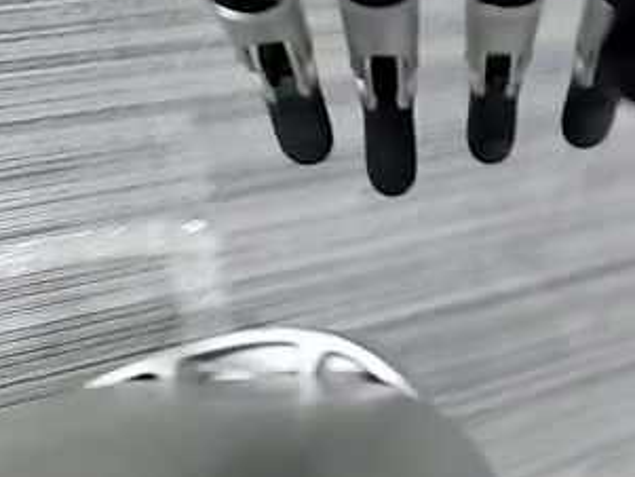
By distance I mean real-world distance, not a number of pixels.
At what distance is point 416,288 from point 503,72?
447mm

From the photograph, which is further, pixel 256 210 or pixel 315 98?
pixel 256 210

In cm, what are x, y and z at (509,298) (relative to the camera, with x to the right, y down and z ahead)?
(18.3, 5.7, 58.9)

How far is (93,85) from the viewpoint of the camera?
0.59m

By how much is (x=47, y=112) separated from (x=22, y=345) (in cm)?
18.7

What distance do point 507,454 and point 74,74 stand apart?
49.3 centimetres

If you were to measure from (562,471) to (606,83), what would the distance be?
52.3 centimetres

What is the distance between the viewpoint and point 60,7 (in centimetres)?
60.2

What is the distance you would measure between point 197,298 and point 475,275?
0.25 meters

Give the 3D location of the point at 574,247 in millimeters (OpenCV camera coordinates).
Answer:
(258, 8, 609)

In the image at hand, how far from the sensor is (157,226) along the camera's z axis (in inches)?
22.43

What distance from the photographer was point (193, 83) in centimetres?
60.0

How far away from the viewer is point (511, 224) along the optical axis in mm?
606

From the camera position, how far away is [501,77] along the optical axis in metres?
0.14

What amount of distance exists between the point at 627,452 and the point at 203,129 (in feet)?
1.64

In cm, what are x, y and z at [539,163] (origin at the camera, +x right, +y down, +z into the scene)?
(22.3, -7.8, 62.5)

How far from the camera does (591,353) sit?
1.926ft

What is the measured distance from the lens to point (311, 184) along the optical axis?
59.1cm

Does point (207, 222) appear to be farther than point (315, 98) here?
Yes

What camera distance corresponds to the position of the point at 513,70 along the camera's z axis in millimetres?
144
